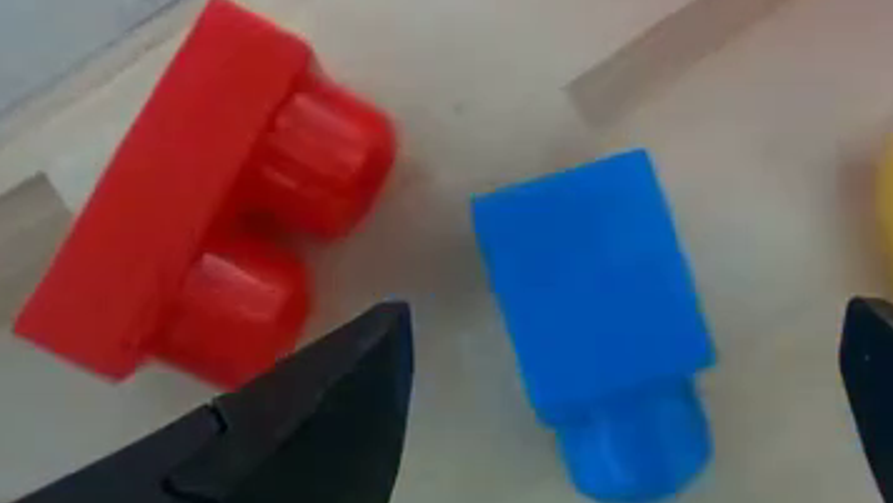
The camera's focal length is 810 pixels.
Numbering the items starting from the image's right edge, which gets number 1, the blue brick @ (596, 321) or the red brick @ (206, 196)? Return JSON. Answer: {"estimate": "the blue brick"}
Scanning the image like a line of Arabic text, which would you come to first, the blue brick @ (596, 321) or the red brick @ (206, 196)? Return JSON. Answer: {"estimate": "the blue brick"}
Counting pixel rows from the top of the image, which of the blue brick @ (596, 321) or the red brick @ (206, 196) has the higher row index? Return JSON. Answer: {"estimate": "the blue brick"}
